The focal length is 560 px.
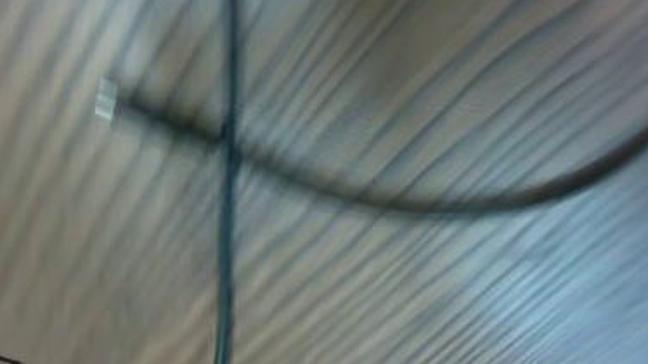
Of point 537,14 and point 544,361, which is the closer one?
point 537,14

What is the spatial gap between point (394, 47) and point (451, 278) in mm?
86

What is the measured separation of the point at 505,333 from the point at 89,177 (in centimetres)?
16.4

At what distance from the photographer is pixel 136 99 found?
0.180 metres

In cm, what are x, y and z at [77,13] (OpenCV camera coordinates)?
(-7.7, -5.3, 16.8)

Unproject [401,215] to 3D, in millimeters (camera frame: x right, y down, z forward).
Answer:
(26, 12, 198)

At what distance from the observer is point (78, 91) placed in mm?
178

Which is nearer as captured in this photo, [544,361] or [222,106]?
[222,106]

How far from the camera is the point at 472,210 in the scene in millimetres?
198

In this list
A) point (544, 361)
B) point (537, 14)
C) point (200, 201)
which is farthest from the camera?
point (544, 361)

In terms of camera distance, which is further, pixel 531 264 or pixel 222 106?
pixel 531 264

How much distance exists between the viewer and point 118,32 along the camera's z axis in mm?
171

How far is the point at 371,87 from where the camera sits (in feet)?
0.590

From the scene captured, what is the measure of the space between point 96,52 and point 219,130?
4.7cm

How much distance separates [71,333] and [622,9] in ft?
0.736

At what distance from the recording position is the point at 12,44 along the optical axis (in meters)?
0.172

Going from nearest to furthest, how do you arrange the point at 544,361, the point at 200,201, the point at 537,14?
the point at 537,14 < the point at 200,201 < the point at 544,361

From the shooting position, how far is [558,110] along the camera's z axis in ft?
0.603

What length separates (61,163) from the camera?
0.189m

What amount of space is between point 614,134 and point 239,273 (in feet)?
0.435

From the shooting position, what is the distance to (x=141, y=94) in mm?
179

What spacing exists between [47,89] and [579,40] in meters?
0.167

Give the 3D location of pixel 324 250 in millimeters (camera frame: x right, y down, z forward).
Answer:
(0, 25, 204)
